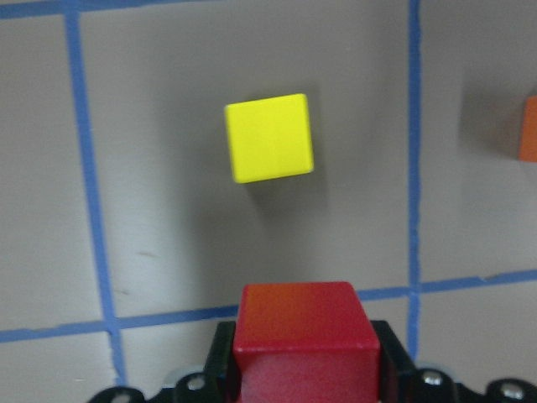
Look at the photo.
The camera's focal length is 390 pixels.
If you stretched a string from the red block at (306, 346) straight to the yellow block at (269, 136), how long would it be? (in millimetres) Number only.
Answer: 145
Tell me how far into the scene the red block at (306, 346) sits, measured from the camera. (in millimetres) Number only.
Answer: 127
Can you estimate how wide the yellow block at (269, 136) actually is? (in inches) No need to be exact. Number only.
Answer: 2
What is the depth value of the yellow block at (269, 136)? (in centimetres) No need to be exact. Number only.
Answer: 24
